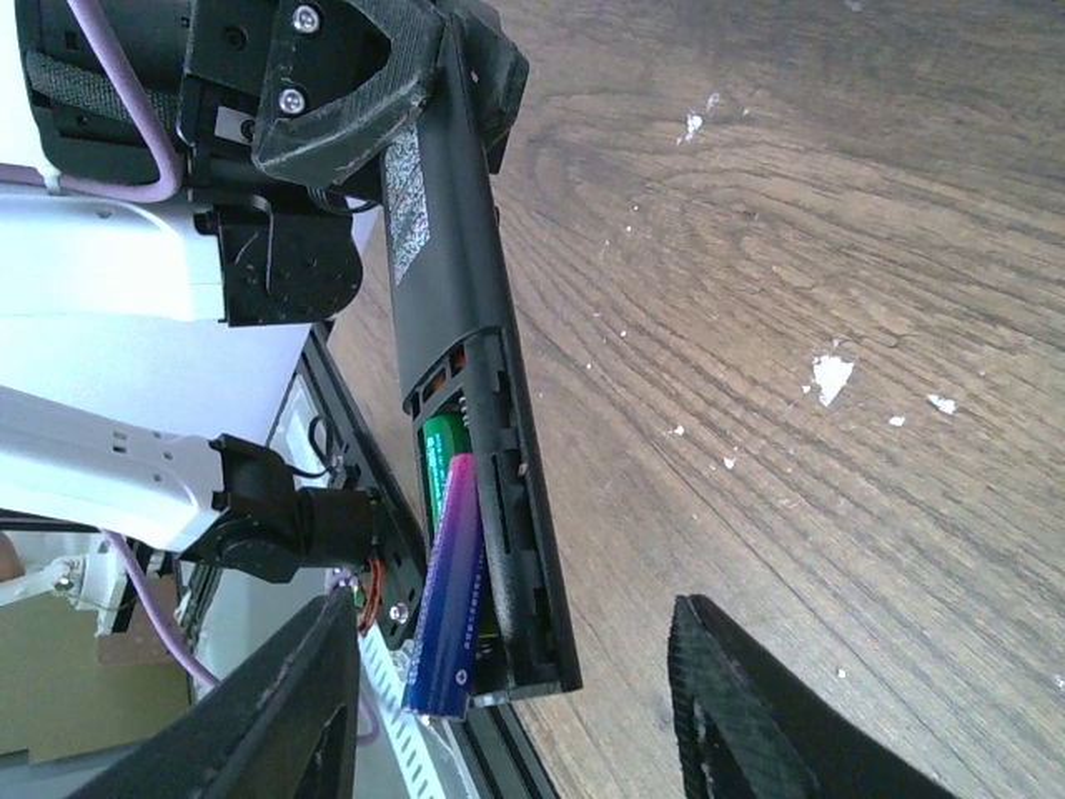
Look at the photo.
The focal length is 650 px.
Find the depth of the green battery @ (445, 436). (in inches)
~4.9 inches
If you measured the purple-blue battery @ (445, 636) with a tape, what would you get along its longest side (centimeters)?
~3.6 centimeters
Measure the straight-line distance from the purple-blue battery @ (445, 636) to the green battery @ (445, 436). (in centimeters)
~3.8 centimeters
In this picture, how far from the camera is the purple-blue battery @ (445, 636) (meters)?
~0.101 meters
